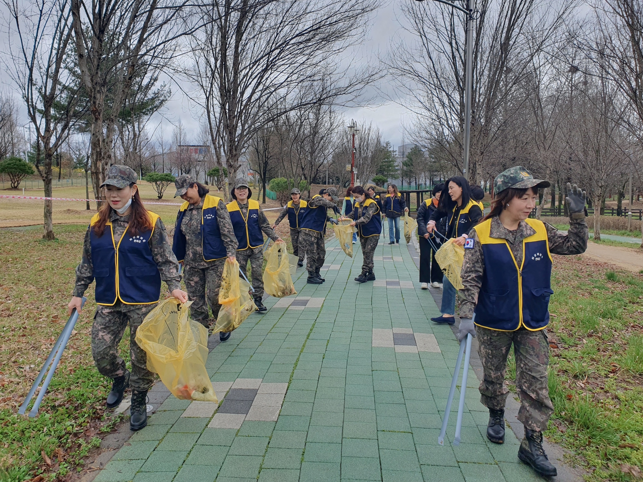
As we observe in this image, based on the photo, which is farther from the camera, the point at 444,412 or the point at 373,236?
the point at 373,236

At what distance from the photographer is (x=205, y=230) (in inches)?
195

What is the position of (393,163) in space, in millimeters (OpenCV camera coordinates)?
(10873, -11749, 66938)

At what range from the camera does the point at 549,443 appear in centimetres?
318

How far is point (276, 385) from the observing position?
13.3 feet

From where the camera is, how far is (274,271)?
6.46 meters

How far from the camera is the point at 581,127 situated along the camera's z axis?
57.4 ft

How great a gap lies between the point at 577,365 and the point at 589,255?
11223mm

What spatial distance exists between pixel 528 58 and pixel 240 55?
713 centimetres

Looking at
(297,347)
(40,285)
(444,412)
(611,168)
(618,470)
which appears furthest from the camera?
(611,168)

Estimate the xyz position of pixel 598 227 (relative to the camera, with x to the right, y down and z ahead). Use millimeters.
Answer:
(12243, -616, 19500)

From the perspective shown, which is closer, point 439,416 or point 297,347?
point 439,416

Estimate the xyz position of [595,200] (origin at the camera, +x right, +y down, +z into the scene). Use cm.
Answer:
(1166, -170, 1878)

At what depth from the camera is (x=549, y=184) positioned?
119 inches

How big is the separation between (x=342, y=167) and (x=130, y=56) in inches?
1086

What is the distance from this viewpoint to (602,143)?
1716 cm

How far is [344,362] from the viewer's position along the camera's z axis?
4.62 m

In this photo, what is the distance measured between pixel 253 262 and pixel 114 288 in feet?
11.2

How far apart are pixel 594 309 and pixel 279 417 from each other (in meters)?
5.10

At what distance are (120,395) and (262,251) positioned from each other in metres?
3.23

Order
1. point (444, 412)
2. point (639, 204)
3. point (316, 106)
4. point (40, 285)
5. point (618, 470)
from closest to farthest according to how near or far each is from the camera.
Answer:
point (618, 470), point (444, 412), point (40, 285), point (316, 106), point (639, 204)

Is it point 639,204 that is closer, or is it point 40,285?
point 40,285

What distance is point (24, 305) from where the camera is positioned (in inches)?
249
